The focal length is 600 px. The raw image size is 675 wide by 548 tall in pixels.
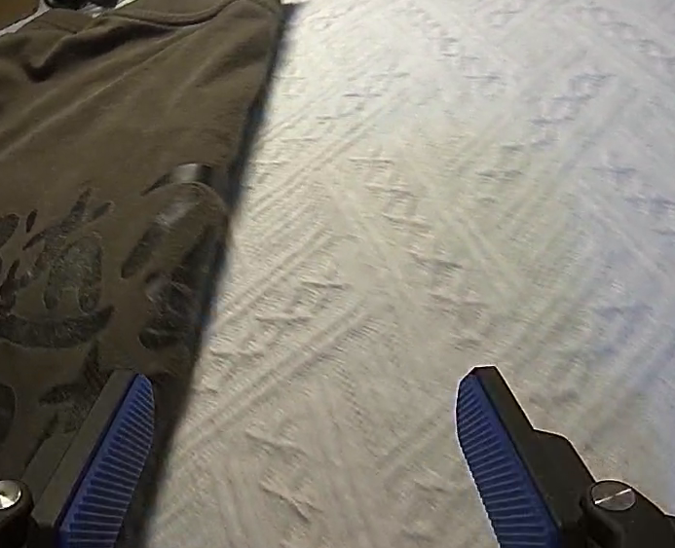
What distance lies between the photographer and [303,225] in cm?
20.4

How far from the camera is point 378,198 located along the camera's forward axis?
0.204 m

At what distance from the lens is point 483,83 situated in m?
0.228

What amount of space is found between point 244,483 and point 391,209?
3.91 inches

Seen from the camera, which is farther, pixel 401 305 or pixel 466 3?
pixel 466 3

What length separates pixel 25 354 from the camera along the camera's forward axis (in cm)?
17.7

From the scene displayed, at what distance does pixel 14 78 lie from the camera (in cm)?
27.6

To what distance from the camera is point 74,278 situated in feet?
0.619

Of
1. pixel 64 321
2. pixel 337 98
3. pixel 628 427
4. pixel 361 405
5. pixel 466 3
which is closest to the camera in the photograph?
pixel 628 427

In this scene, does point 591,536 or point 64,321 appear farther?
point 64,321

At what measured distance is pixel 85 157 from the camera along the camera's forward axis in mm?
231

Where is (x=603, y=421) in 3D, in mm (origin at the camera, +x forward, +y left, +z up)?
(140, -68, -39)

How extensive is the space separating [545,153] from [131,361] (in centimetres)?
15.1

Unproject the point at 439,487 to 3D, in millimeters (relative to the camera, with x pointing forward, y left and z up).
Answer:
(141, -25, -53)

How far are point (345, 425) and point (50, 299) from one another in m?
0.108

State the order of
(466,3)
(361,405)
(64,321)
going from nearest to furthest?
(361,405), (64,321), (466,3)

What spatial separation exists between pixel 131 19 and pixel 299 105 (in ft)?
0.393

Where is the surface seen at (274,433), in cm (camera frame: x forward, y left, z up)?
(16.0, 1.7, -4.4)

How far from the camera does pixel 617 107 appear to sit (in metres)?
0.202

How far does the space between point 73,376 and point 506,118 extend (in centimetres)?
17.4

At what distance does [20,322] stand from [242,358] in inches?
3.13

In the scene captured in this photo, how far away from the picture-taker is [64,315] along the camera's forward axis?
18.1 centimetres
